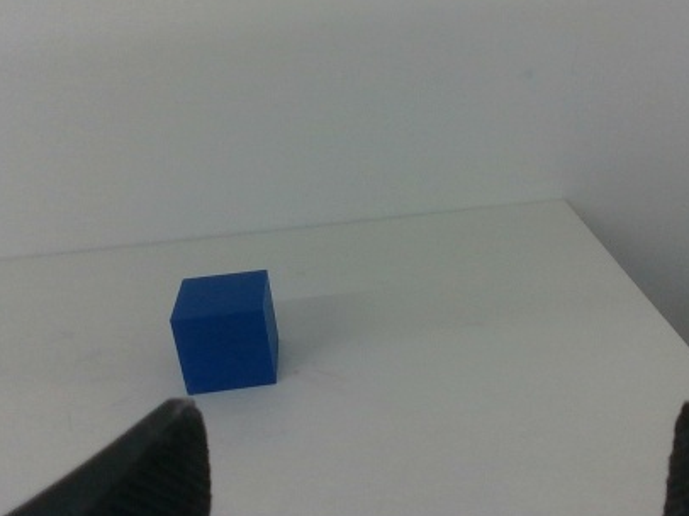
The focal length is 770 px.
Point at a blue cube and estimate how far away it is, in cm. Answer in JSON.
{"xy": [224, 331], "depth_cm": 43.2}
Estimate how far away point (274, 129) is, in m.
0.632
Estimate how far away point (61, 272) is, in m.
0.618
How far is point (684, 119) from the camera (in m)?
0.662
